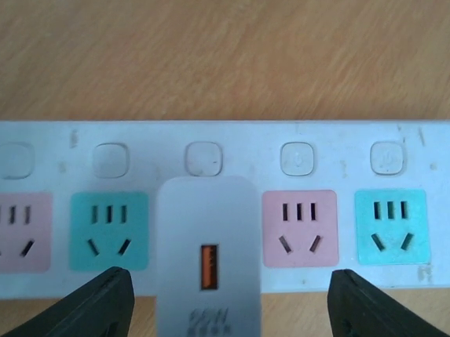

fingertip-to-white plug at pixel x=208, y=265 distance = 17 millimeters.
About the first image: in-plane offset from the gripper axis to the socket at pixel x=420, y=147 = 86 millimeters right, 23 millimeters up.
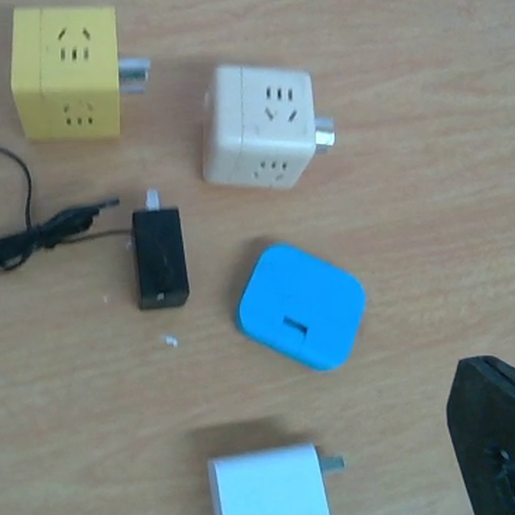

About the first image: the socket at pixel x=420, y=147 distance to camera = 140 millimeters.
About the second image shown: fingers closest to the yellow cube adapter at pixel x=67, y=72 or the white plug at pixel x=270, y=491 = The white plug.
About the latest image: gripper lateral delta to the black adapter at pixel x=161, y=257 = 19 millimeters left.
